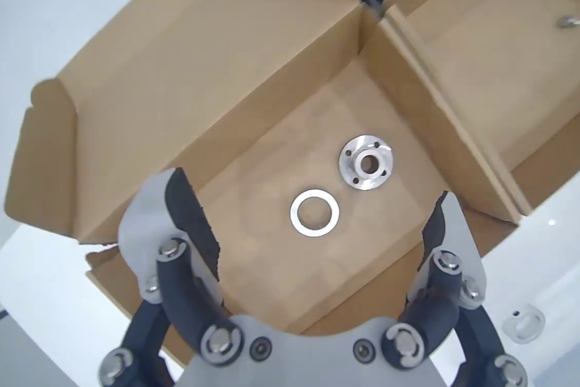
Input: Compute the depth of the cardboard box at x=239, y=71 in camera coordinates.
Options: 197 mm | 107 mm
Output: 197 mm
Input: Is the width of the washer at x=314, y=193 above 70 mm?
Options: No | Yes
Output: No
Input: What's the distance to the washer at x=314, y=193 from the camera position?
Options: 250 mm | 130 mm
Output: 250 mm
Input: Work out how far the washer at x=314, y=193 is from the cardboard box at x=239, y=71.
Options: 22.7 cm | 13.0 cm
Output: 13.0 cm
